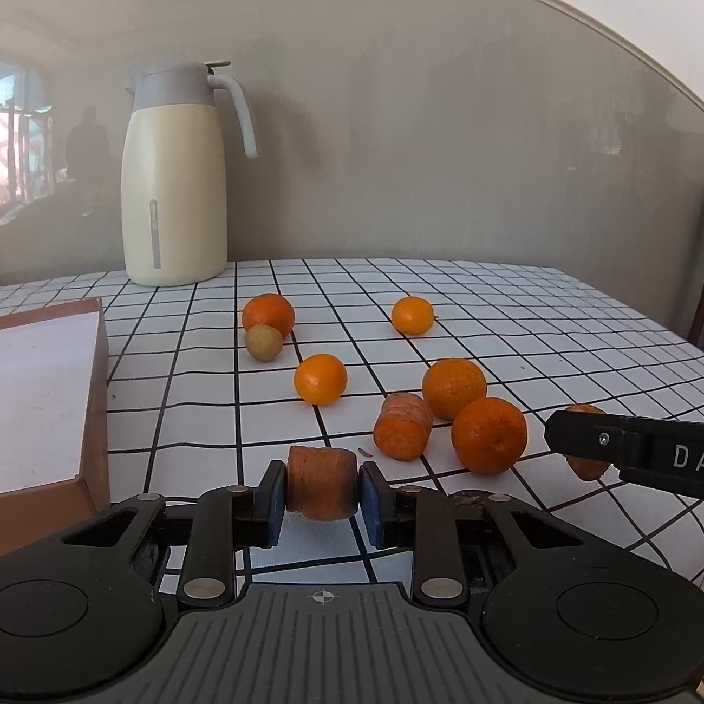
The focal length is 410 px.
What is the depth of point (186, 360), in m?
0.29
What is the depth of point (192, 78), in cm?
34.5
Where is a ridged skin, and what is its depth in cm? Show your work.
Pixel: (322, 482)
Edge pixels: (322, 521), (323, 447)
Size in pixels = sqrt((323 - 322)^2 + (521 - 447)^2) = 74 px
Real size ≈ 2.6 cm
Distance = focal length * real size / size in pixels = 410 * 2.6 / 74 = 14.4 cm
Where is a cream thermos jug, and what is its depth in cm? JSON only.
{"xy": [173, 179], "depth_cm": 38.6}
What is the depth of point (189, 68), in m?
0.34
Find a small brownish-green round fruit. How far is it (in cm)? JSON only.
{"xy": [264, 342], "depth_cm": 28.2}
